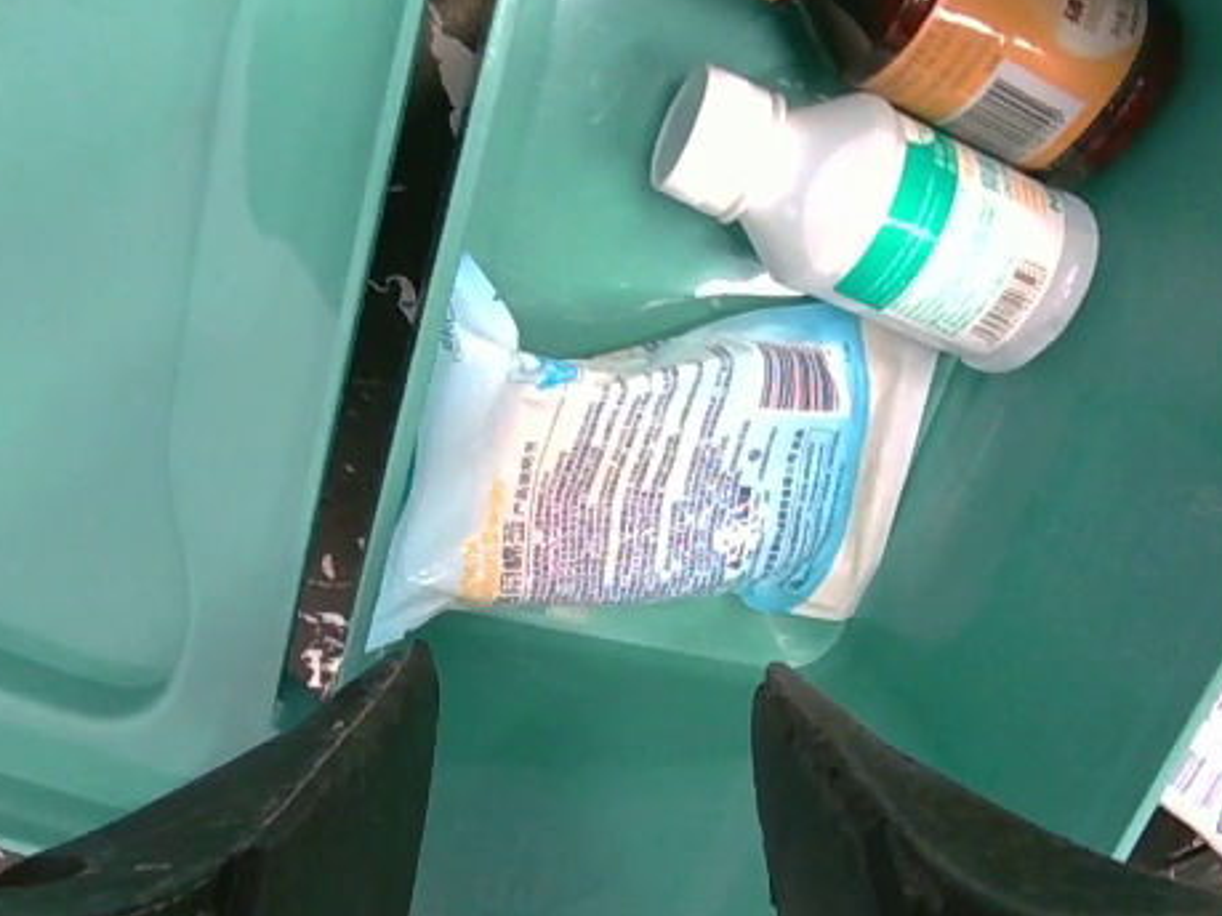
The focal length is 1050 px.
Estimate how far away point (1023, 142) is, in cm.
22.9
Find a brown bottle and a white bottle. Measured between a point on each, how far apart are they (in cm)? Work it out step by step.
Brown bottle: pixel (954, 11), depth ≈ 20.9 cm
White bottle: pixel (871, 214), depth ≈ 22.2 cm
Difference across the image ≈ 3.9 cm
Depth difference = 22.2 - 20.9 = 1.3 cm
Straight-line distance = √(difference across the image² + depth difference²) = √(3.9² + 1.3²) = 4.1 cm
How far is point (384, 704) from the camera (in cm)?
11.7
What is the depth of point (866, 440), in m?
0.273
